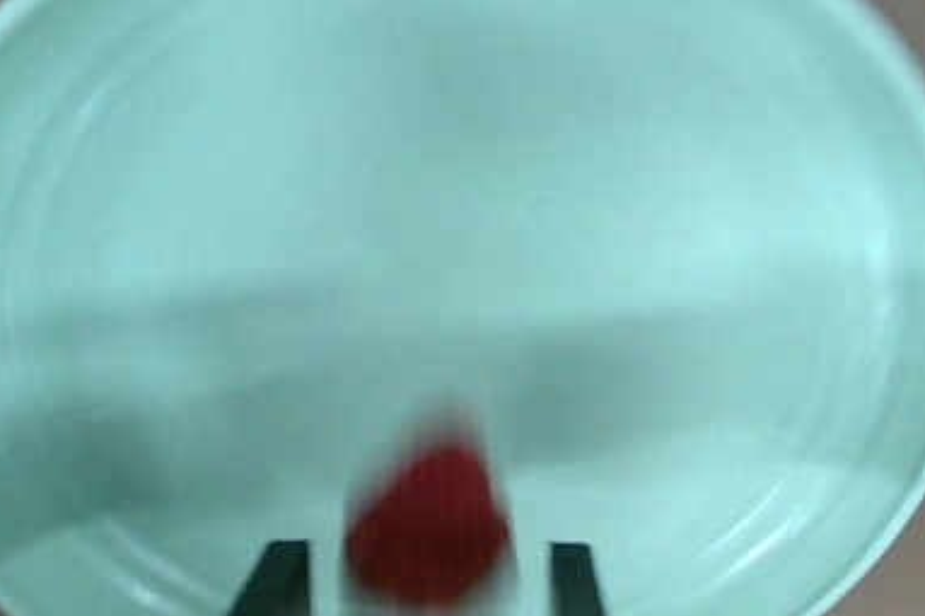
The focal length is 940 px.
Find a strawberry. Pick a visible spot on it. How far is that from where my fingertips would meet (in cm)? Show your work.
Where the fingertips would meet: pixel (427, 594), depth: about 16.4 cm
Strawberry: pixel (426, 542), depth: about 17.2 cm
Forward = object depth - fingertip depth = 17.2 - 16.4 = 0.8 cm
Right of the fingertips: about -0.1 cm
Down from the fingertips: about -0.7 cm
Total distance = sqrt(forward^2 + right^2 + down^2) = sqrt(0.8^2 + (-0.1)^2 + (-0.7)^2) = 1.1 cm
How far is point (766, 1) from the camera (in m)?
0.146
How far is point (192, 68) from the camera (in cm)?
15.3
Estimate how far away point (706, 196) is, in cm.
17.4
